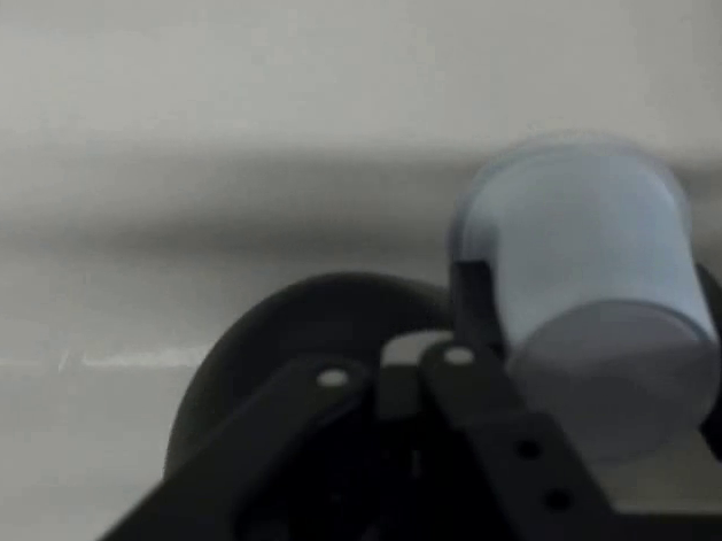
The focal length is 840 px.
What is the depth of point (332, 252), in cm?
22.4
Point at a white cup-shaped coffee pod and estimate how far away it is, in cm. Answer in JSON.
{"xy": [589, 248], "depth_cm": 14.8}
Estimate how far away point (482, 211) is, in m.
0.173
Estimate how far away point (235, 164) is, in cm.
20.6
